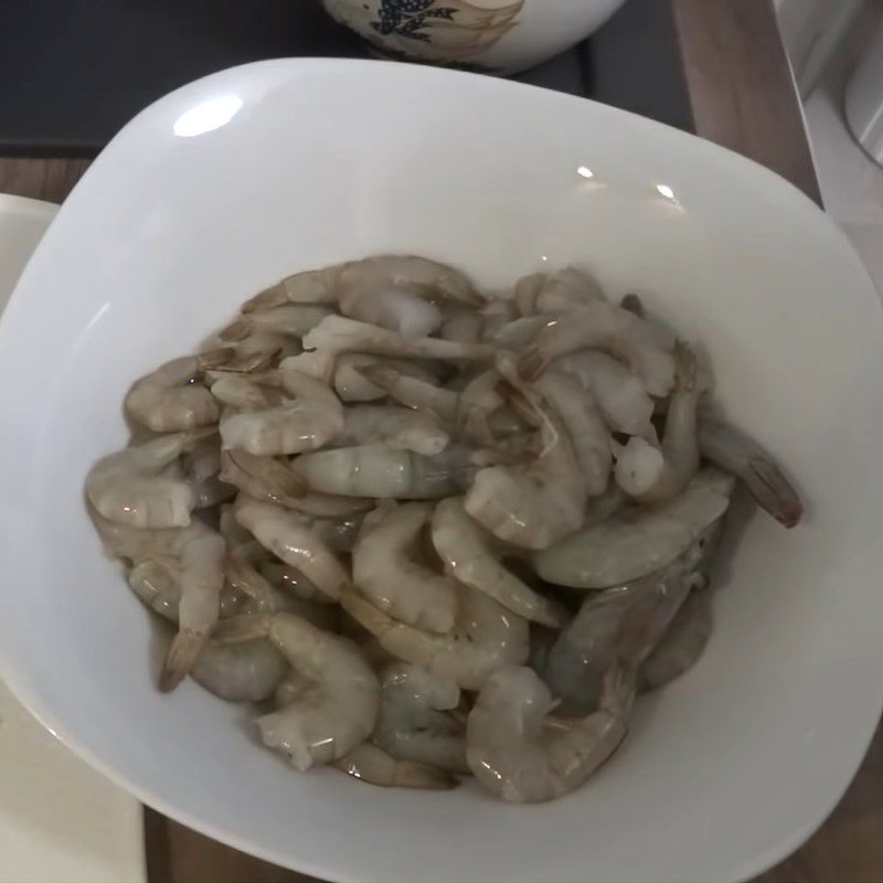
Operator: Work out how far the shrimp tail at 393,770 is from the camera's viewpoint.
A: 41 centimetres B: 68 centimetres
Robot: A: 41 centimetres
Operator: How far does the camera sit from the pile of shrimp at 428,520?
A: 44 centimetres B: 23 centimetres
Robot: A: 44 centimetres
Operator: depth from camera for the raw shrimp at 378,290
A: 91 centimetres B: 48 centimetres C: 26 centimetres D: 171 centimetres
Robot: B: 48 centimetres
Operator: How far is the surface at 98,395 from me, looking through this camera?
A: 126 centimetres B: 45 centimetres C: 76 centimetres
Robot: B: 45 centimetres
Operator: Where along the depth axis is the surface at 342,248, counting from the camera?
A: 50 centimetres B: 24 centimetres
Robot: A: 50 centimetres
